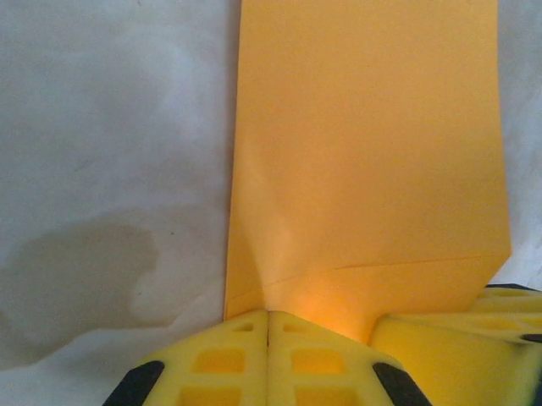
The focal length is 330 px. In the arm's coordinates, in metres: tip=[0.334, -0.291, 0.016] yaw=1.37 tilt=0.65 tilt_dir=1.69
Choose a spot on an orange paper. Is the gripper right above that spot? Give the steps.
Orange paper: at (369, 215)
Spot straight below the gripper: (266, 325)
Gap right in the image ≈ 0.040 m
Gap up in the image ≈ 0.026 m
Image right, in the arm's axes = (cos(yaw), sin(yaw)) = (cos(1.37), sin(1.37)) = (0.199, 0.980)
Image up, in the arm's axes = (-sin(yaw), cos(yaw)) = (-0.980, 0.199)
Move = gap right · image right + gap up · image up = 0.040 · (0.199, 0.980) + 0.026 · (-0.980, 0.199) = (-0.018, 0.044) m
Goal = tip + move = (0.334, -0.291) + (-0.018, 0.044) = (0.316, -0.247) m
Length of the move = √((-0.018)² + 0.044²) = 0.048 m
Lined up (within 0.02 m)? 0.048 ≥ 0.02, so no
